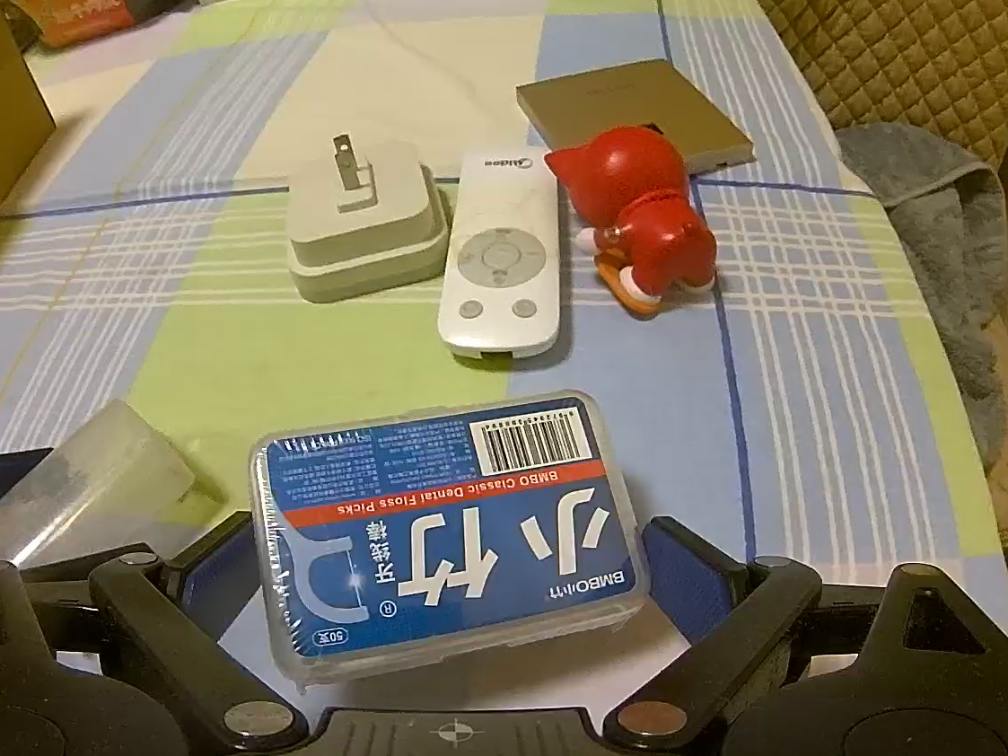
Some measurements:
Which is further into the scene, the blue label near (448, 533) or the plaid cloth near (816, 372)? The plaid cloth lies farther out.
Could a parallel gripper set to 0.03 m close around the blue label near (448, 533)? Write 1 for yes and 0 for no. 0
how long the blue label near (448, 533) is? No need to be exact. My estimate is 7 cm.
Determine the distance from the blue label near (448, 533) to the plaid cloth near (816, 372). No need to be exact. Estimated: 15 cm.
